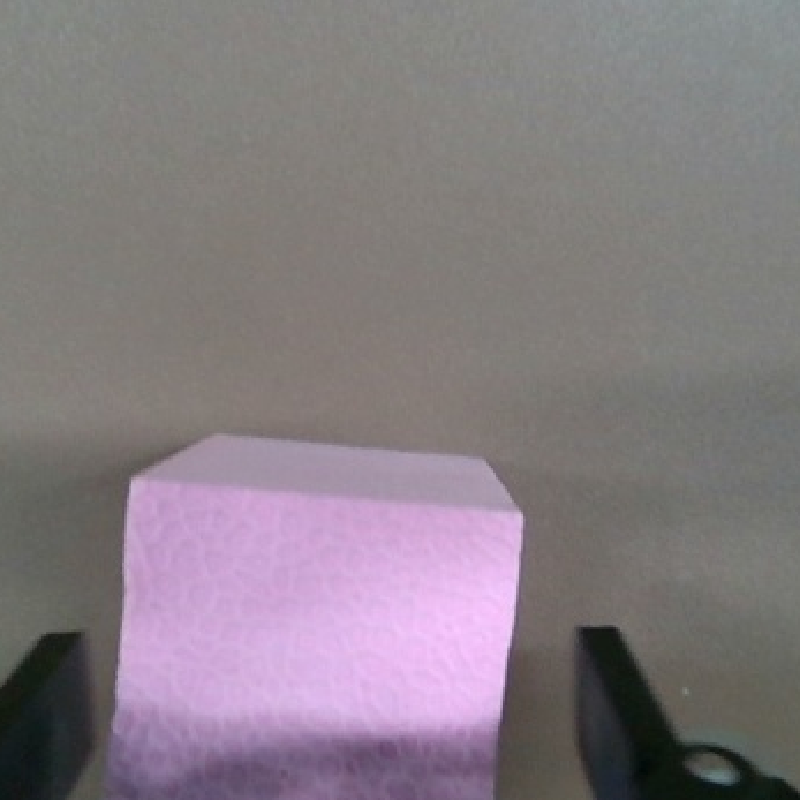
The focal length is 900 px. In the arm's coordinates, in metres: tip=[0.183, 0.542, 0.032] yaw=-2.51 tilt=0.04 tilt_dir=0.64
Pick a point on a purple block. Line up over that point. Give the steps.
Purple block: at (321, 593)
Going straight down, the gripper lands at: (336, 646)
Gap right in the picture ≈ 0.001 m
Gap up in the picture ≈ 0.022 m
Picture right, in the arm's axes = (cos(yaw), sin(yaw)) = (cos(-2.51), sin(-2.51)) = (-0.807, -0.590)
Picture up, in the arm's axes = (-sin(yaw), cos(yaw)) = (0.590, -0.807)
Move = gap right × picture right + gap up × picture up = 0.001 × (-0.807, -0.590) + 0.022 × (0.590, -0.807) = (0.012, -0.018) m
New position = tip + move = (0.183, 0.542) + (0.012, -0.018) = (0.195, 0.524) m
Distance to move = √(0.012² + (-0.018)²) = 0.022 m
Lined up before moving (within 0.02 m)? 0.022 ≥ 0.02, so no
